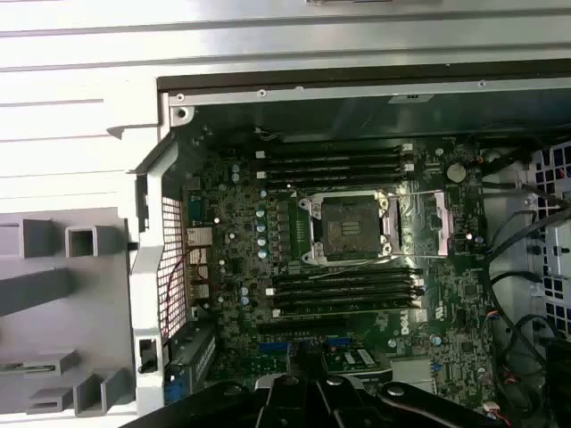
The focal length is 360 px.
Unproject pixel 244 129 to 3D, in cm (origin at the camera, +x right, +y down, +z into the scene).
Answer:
(-3.4, -7.8, 30.8)

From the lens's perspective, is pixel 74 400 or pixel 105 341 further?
pixel 105 341

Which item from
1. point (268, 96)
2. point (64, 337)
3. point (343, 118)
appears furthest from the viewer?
point (64, 337)

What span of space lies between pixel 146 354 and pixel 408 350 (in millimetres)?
265

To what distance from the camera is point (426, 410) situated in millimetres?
92

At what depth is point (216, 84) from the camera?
0.698ft

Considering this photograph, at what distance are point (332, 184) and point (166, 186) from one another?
0.580ft

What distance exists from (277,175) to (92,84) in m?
0.228

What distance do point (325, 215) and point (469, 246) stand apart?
0.155 meters

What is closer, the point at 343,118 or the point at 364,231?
the point at 343,118

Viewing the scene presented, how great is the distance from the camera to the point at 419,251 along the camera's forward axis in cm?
36.5

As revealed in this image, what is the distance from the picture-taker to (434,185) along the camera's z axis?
14.48 inches

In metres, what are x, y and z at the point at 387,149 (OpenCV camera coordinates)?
(0.106, -0.072, 0.364)

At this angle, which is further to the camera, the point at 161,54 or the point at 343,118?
the point at 161,54

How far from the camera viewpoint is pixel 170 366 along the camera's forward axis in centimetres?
24.8

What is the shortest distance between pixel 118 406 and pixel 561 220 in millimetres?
461

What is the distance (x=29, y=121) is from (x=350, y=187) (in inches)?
13.87

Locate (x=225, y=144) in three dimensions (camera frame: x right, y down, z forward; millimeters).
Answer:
(-58, -73, 350)

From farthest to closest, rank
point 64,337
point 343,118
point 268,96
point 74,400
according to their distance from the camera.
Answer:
1. point 64,337
2. point 74,400
3. point 343,118
4. point 268,96

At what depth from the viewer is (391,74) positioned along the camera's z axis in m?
0.216

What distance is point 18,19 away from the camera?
0.382 meters

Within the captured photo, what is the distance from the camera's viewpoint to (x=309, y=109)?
24.1cm

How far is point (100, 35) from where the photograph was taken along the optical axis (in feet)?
1.257
